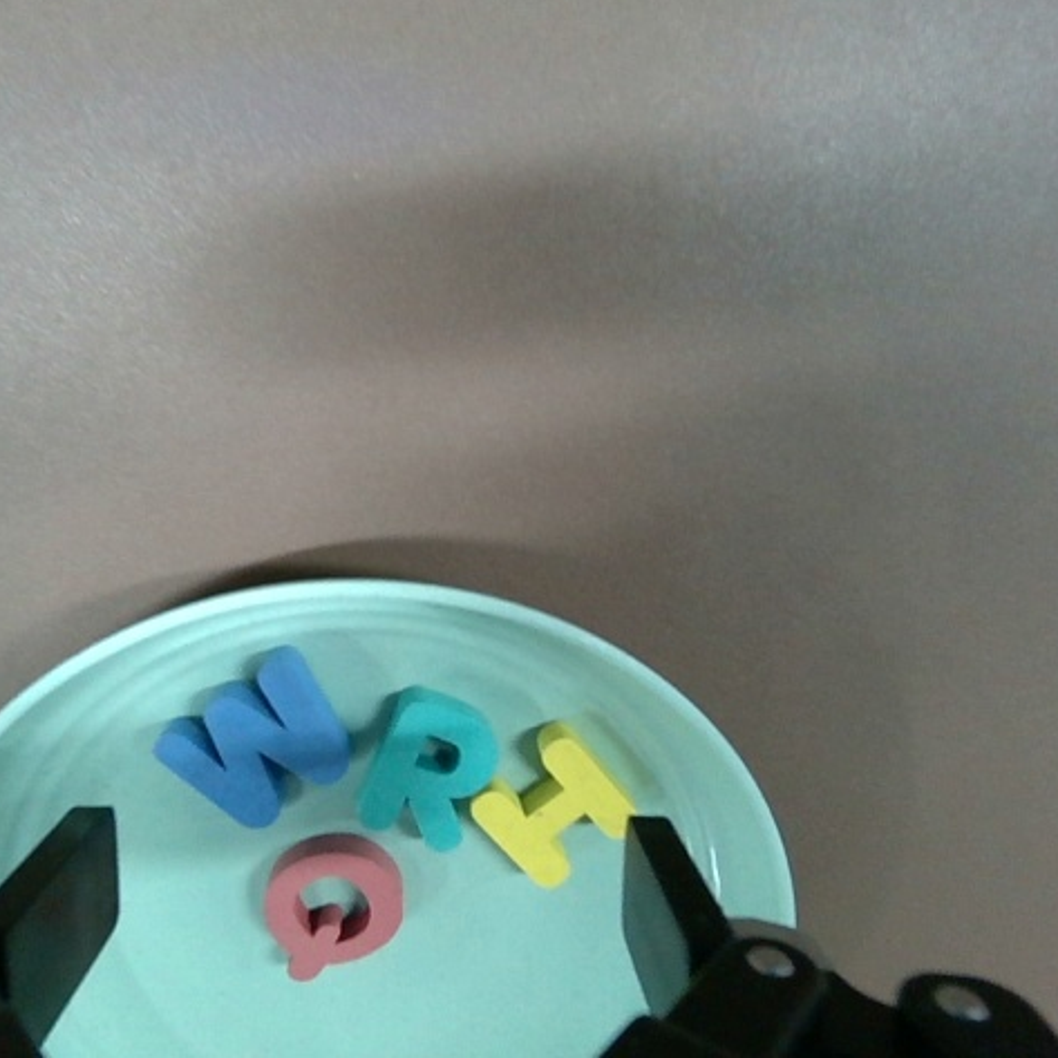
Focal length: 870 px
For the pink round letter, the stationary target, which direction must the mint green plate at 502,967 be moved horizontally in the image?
left
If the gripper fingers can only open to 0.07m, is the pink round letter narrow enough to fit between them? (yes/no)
yes
